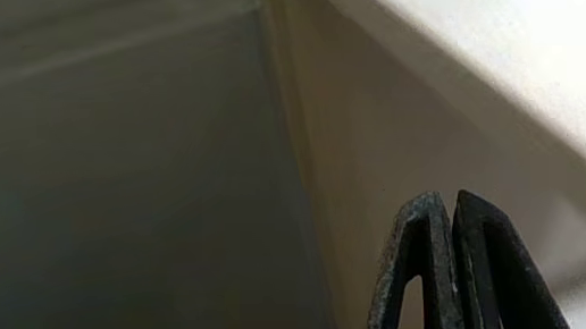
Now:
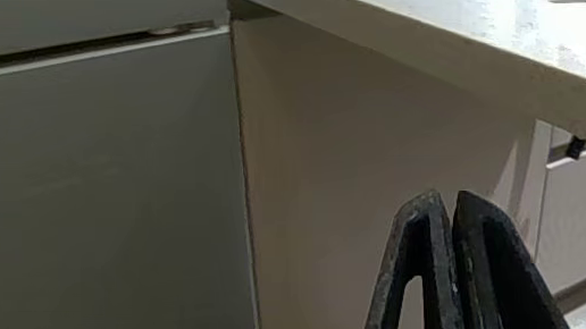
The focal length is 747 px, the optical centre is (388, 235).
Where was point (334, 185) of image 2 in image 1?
[392, 124]
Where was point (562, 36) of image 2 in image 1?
[530, 18]
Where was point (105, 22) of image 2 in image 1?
out of view
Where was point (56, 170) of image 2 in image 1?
[78, 134]
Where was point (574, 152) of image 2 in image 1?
out of view
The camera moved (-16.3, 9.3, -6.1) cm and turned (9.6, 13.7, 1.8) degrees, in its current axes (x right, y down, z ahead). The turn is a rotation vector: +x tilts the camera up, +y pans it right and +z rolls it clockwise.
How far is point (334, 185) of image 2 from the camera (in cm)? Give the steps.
Match in image 1: (392, 124)
Lens distortion: small
With the camera's turn undone = (392, 124) rotated by (-9.6, -13.7, -1.8) degrees = (209, 252)
Parallax in x = 209 - 334 = -125 px
Pixels from centre = 209 - 388 = -179 px
Depth = (focal length * move right - pixels from centre * move ahead) / parallax = (747 * (-16.3) - (-179) * (-6.1)) / (-125) = (-12176.1 - 1091.9) / (-125) = -13268 / (-125) = 106.1 cm
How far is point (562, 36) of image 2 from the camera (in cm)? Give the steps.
Match in image 1: (530, 18)
Lens distortion: small
With the camera's turn undone = (530, 18) rotated by (-9.6, -13.7, -1.8) degrees = (343, 150)
Parallax in x = 343 - 562 = -219 px
Pixels from centre = 343 - 388 = -45 px
Depth = (focal length * move right - pixels from centre * move ahead) / parallax = (747 * (-16.3) - (-45) * (-6.1)) / (-219) = (-12176.1 - 274.5) / (-219) = -12450.6 / (-219) = 56.9 cm
